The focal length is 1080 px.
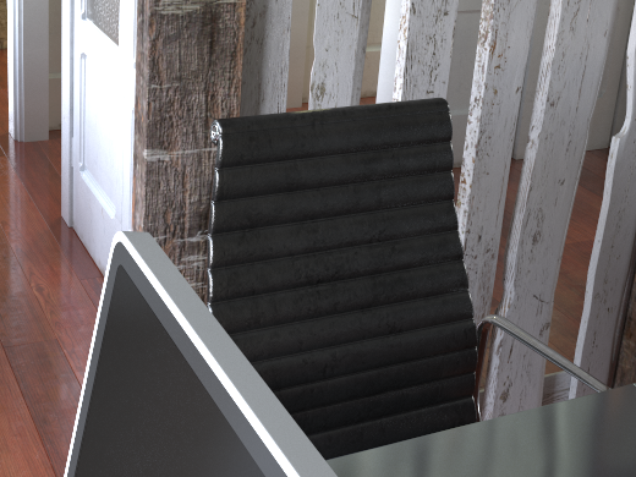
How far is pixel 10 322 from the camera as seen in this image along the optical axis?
3.00 meters

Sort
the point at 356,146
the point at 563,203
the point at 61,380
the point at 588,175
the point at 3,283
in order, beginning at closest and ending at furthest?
the point at 356,146 < the point at 563,203 < the point at 61,380 < the point at 3,283 < the point at 588,175

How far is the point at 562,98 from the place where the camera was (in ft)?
7.70

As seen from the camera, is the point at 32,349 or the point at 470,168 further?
the point at 32,349

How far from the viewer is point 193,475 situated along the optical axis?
696mm

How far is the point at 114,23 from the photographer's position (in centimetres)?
293

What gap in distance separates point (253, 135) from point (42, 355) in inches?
57.5

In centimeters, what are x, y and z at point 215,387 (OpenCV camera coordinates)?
(-6, 9, 67)

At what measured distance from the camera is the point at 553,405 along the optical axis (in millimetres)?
1544

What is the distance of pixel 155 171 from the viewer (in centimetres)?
191

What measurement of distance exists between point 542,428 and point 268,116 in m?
0.59

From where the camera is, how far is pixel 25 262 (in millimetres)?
3312

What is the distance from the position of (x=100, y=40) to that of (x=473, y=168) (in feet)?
4.08

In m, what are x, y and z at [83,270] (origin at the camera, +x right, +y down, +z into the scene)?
(-0.71, 0.10, 3.30)

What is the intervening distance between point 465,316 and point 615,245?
875 millimetres

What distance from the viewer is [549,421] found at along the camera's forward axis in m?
1.51

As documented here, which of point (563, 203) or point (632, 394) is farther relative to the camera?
point (563, 203)

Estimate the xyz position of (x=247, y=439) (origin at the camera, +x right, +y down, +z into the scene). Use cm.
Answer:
(-4, 11, 63)

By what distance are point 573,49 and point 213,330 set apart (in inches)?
69.6

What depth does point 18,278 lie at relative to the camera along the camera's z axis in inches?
127

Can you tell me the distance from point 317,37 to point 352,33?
76 millimetres

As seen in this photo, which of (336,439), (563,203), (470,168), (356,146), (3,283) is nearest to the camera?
(356,146)

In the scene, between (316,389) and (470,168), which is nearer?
(316,389)
